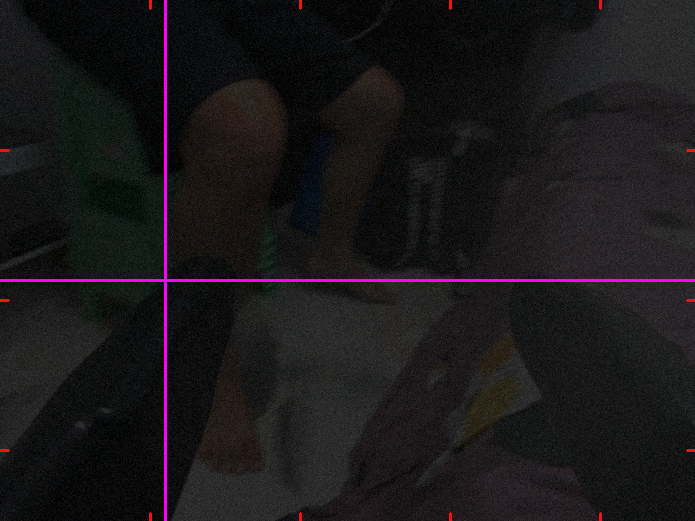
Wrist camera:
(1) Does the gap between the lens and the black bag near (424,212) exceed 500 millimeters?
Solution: yes
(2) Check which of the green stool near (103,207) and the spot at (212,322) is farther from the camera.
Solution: green stool near (103,207)
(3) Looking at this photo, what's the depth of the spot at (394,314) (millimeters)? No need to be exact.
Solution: 1063
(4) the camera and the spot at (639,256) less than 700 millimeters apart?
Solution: yes
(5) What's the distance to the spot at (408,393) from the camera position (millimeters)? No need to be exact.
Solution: 835
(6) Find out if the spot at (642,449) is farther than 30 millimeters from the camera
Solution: yes
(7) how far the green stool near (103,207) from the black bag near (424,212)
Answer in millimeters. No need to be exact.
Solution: 748
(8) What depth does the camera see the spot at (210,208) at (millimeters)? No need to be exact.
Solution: 552
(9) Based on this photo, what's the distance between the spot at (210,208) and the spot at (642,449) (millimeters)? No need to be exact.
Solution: 545
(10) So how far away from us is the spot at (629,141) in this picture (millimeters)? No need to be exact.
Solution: 936
